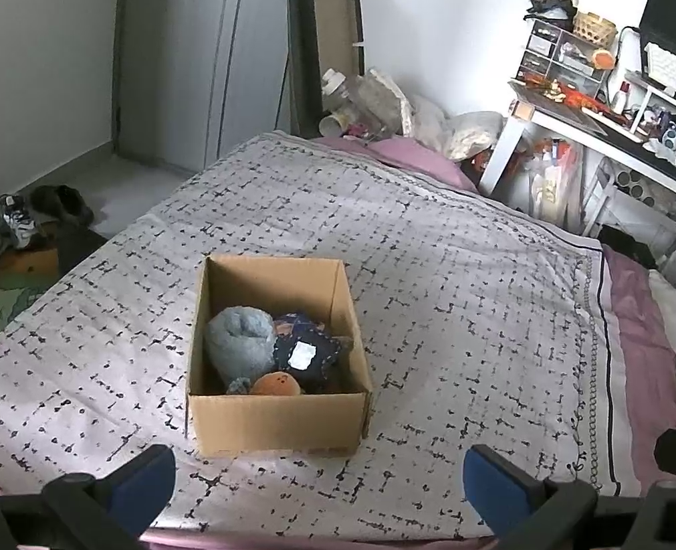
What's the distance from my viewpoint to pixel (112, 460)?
approximately 39.7 centimeters

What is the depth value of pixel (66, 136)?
approximately 156.1 centimeters

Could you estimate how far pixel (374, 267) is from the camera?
approximately 70.8 centimeters

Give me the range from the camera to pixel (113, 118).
approximately 177.1 centimeters

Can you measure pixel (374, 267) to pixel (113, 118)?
approximately 154.9 centimeters

